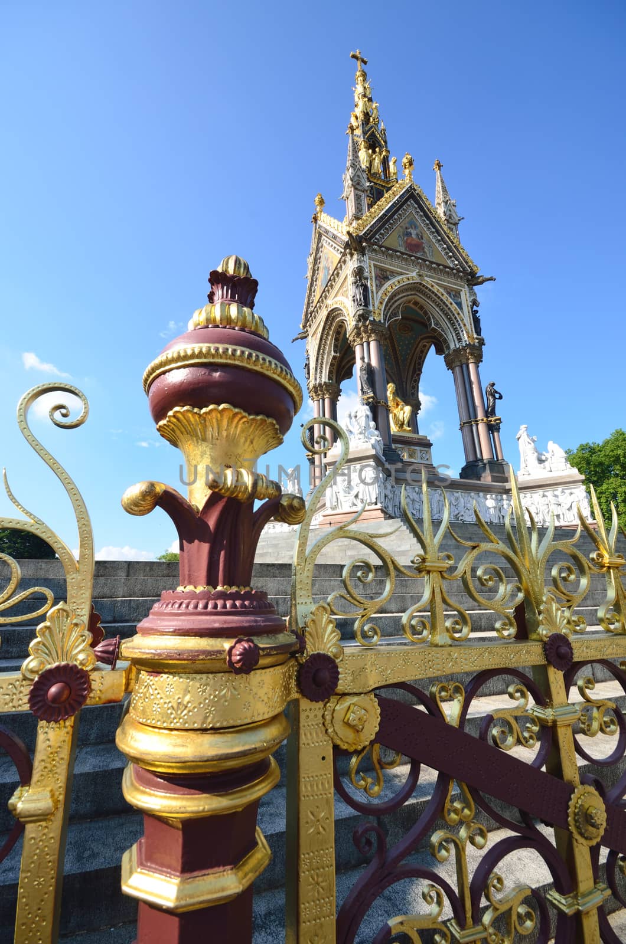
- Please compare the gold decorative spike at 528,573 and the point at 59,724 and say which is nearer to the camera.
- The point at 59,724.
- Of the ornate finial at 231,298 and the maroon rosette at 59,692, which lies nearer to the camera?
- The maroon rosette.
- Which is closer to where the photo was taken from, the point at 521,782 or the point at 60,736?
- The point at 60,736.
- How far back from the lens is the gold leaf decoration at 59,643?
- 97.6 cm.
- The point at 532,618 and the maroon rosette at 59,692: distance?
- 123.1 cm.
